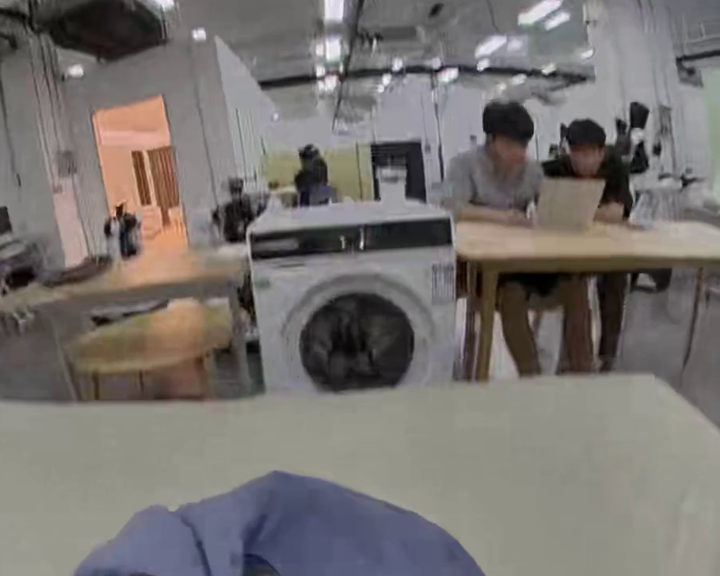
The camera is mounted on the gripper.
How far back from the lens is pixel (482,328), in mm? about 1387 millimeters
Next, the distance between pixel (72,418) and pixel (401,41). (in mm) about 8451 millimeters
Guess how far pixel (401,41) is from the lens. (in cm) about 761.9 centimeters
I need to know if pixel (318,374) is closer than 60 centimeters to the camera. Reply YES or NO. NO
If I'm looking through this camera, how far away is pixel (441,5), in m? about 7.477 meters
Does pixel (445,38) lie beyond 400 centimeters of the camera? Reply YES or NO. YES
